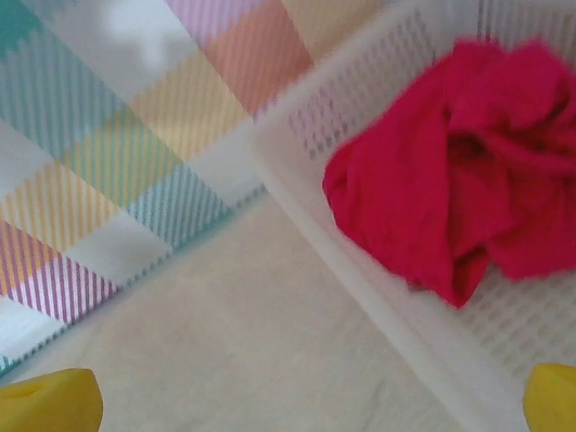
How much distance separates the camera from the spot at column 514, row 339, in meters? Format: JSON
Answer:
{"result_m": 0.29}
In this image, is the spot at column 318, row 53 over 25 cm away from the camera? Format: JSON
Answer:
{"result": true}
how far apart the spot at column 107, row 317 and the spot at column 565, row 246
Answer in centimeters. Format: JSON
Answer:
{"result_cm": 47}
